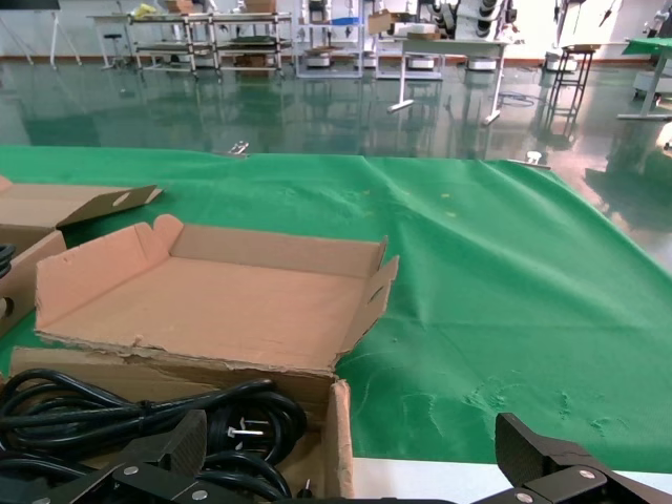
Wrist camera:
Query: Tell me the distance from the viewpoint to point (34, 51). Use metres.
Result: 5.17 m.
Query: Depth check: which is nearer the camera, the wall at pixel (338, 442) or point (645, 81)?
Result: The wall at pixel (338, 442).
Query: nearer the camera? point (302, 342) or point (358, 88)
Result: Point (302, 342).
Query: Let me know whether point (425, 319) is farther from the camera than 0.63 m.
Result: No.
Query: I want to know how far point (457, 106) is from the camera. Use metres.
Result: 3.60 m.
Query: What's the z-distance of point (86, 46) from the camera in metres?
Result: 5.14 m.
